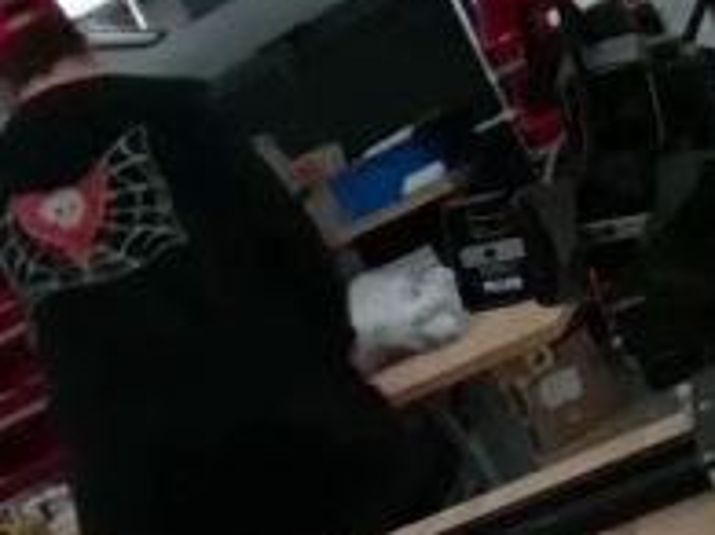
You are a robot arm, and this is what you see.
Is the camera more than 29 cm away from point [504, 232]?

yes

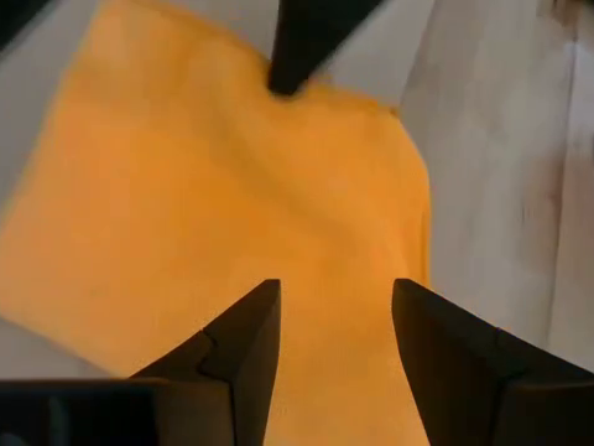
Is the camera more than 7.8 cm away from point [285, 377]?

yes

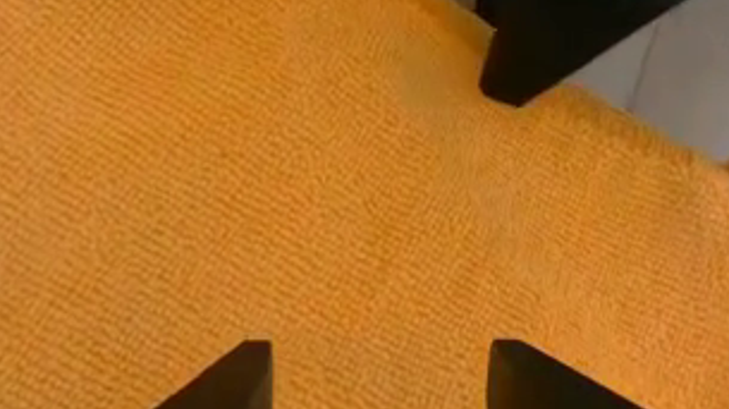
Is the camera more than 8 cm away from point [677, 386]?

yes

